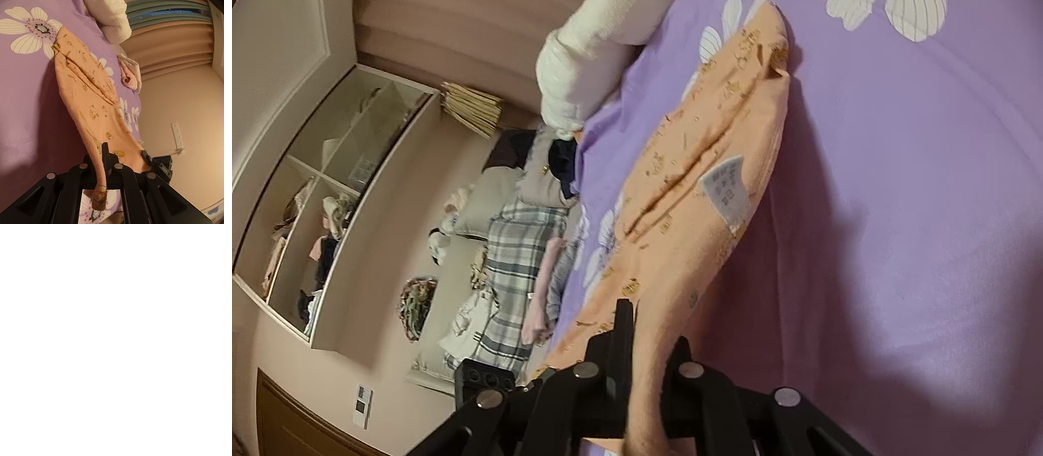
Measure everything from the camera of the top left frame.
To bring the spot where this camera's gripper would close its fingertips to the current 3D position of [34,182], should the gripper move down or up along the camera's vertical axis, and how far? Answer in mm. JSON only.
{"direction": "down", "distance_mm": 43}

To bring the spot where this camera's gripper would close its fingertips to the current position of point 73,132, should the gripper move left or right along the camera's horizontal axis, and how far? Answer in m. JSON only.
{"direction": "left", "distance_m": 0.059}

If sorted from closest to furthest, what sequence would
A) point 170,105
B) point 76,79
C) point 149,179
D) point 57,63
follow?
point 149,179, point 57,63, point 76,79, point 170,105

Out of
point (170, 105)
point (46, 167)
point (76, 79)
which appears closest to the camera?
point (46, 167)

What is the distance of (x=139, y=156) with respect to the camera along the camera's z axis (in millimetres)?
280

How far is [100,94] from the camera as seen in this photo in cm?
36.0

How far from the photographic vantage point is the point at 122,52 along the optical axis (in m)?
1.096

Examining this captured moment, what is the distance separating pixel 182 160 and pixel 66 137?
52.40 inches

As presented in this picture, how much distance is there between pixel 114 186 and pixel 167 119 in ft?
4.725

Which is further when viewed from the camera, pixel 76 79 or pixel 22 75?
pixel 76 79

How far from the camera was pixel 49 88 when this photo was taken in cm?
16.2

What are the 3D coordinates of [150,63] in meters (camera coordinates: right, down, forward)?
(0.631, -0.780, 1.503)

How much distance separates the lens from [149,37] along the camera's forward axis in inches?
43.61

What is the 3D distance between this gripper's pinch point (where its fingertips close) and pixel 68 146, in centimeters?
7.3

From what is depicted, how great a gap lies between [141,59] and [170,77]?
1.988 feet

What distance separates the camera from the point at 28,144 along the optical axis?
0.323 ft

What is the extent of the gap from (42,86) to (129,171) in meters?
0.174

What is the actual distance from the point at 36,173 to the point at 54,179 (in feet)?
0.223

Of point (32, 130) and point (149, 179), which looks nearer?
point (149, 179)

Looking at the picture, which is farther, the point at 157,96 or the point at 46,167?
the point at 157,96

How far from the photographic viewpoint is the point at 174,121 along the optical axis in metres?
1.240

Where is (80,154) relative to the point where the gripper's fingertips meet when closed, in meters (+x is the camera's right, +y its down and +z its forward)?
(-0.047, 0.038, 0.057)

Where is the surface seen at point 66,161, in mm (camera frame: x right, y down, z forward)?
(-73, 80, 147)

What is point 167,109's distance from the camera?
136.4cm

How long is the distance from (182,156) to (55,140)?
135.4 centimetres

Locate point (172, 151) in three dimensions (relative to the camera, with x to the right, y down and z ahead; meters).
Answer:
(0.752, 0.454, 1.077)

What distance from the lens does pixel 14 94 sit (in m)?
0.095
